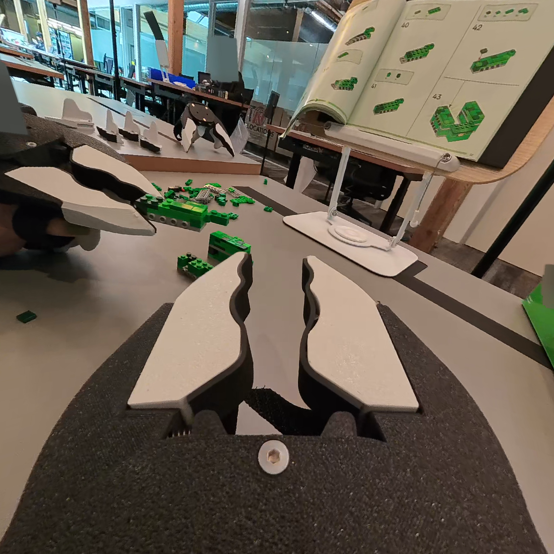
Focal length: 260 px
(1) Which has more distance from the camera: the spot at pixel (285, 8) or the spot at pixel (241, 129)? Reply in plain English.
Solution: Between the spot at pixel (241, 129) and the spot at pixel (285, 8), the greater distance from the camera belongs to the spot at pixel (285, 8).
(2) distance from camera to the spot at pixel (510, 256)? Reply in plain English.
Solution: From the viewpoint of this photo, the spot at pixel (510, 256) is 2.98m away.
(3) please estimate depth for the spot at pixel (210, 100)
Reply in plain English.
Solution: Relative to the camera, the spot at pixel (210, 100) sits at a depth of 2.92m.
(4) From where this photo was taken, how far away is the spot at pixel (258, 26)? Reply in plain English.
Solution: The spot at pixel (258, 26) sits 4.72m from the camera.
(5) Depth reading at the spot at pixel (488, 225)? Reply in plain English.
Solution: The spot at pixel (488, 225) has a depth from the camera of 3.07m.
(6) Let me know the depth of the spot at pixel (552, 221). Reply in plain English.
Solution: From the viewpoint of this photo, the spot at pixel (552, 221) is 2.69m away.
(7) How far would I have to move to get from the spot at pixel (241, 129) to the spot at pixel (488, 225) in a straight line? Reply in plain English.
Solution: Taking depth into account, the spot at pixel (241, 129) and the spot at pixel (488, 225) are 3.12m apart.
